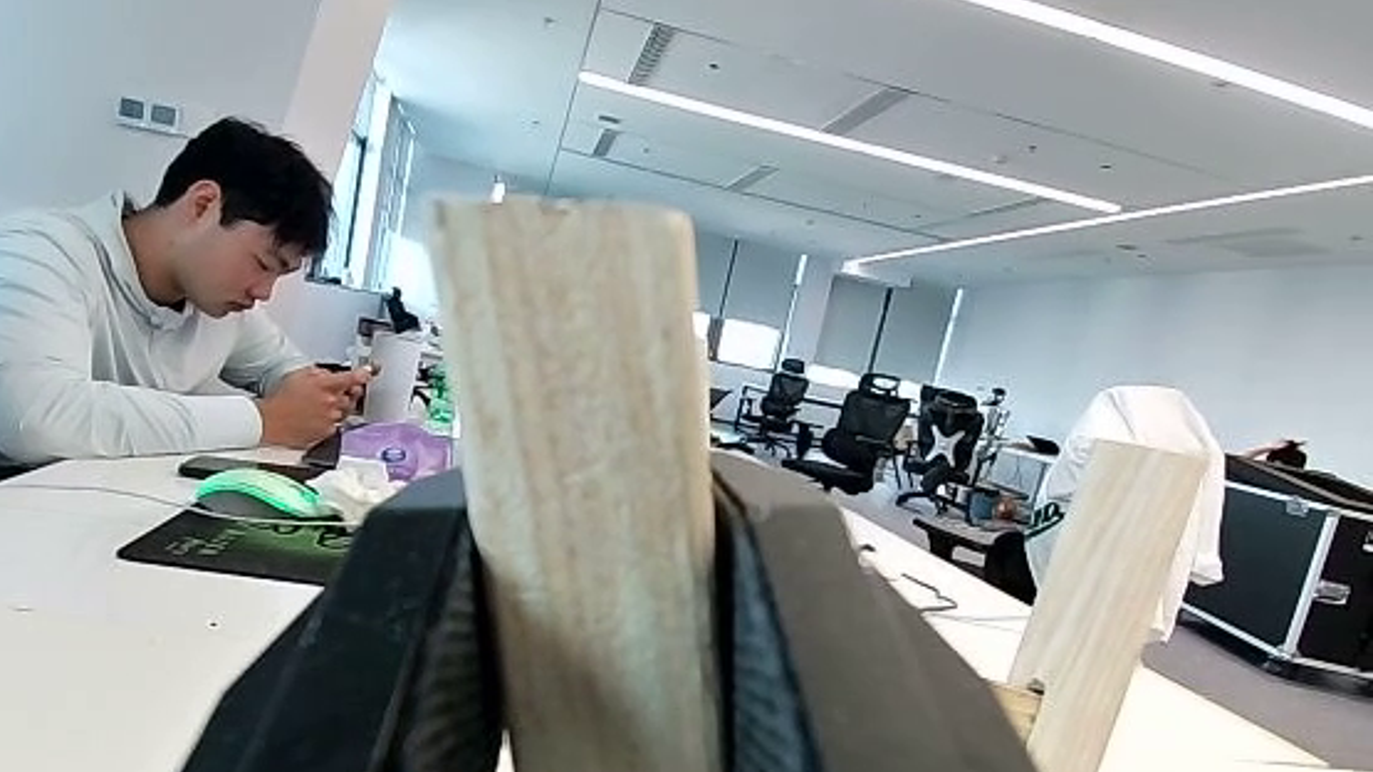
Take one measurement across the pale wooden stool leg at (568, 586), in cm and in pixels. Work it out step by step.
Real span ≈ 2.1 cm
Edges: (491, 594), (710, 573)
Apparent span = √((710 - 491)² + (594 - 573)²) = 220 px
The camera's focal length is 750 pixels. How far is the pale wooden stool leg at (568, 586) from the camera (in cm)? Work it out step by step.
Depth = focal length × real span / apparent span = 750 × 2.1 / 220 = 7.2 cm
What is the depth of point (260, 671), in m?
0.060
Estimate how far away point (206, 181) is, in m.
1.047
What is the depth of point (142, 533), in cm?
62.3
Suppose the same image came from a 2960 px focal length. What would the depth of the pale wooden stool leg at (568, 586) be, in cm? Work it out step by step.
Depth = focal length × real span / apparent span = 2960 × 2.1 / 220 = 28.3 cm
